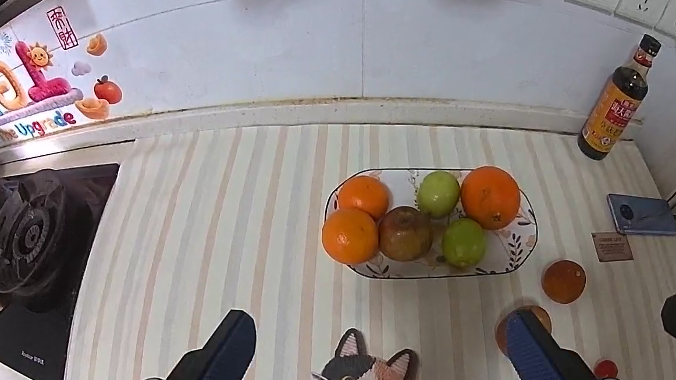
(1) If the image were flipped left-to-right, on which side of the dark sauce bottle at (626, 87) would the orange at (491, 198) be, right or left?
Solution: Right.
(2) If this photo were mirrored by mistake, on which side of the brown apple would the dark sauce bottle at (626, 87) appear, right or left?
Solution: Left.
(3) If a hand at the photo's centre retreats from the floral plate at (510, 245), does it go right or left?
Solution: Left.
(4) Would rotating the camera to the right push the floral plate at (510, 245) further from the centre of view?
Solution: No.
